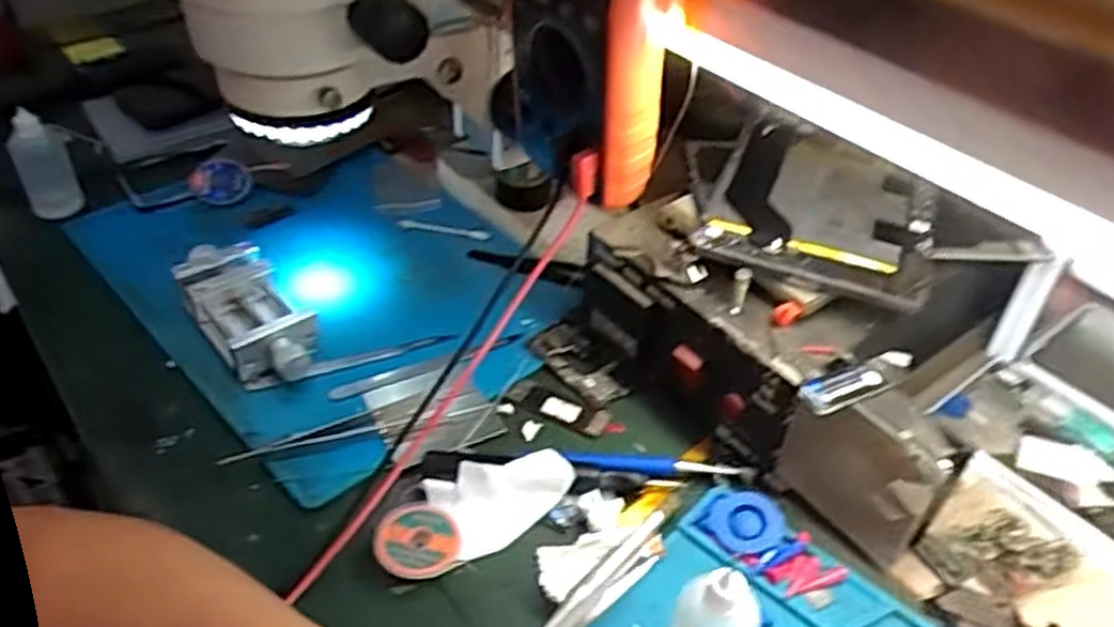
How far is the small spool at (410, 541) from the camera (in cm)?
44.3
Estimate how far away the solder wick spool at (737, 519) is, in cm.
45.6
